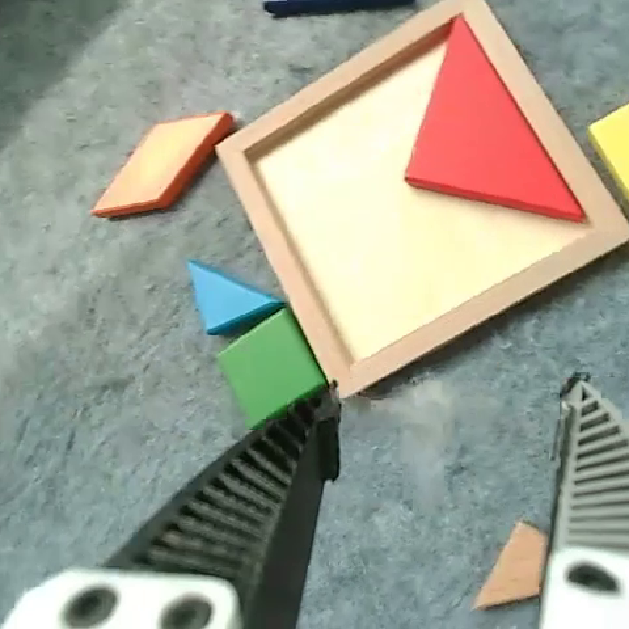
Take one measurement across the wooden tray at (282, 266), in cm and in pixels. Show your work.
True size ~ 12.1 cm
Edges: (272, 268), (555, 109)
Size in the image = sqrt((555 - 272)**2 + (268 - 109)**2) = 325 px
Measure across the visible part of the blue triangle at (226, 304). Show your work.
True size ~ 2.4 cm
Edges: (212, 335), (237, 281)
Size in the image = sqrt((237 - 212)**2 + (335 - 281)**2) = 60 px
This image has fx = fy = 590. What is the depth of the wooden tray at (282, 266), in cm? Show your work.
Distance from the camera = focal length * true size / size in the image = 590 * 12.1 / 325 = 22.0 cm
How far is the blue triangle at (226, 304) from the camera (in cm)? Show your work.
Distance from the camera = focal length * true size / size in the image = 590 * 2.4 / 60 = 23.6 cm
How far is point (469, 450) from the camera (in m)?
0.22
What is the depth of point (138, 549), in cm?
8.3
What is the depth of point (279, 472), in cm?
10.2
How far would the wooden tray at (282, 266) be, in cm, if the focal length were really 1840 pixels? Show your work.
Distance from the camera = focal length * true size / size in the image = 1840 * 12.1 / 325 = 68.5 cm
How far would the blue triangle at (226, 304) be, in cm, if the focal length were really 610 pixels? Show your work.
Distance from the camera = focal length * true size / size in the image = 610 * 2.4 / 60 = 24.4 cm
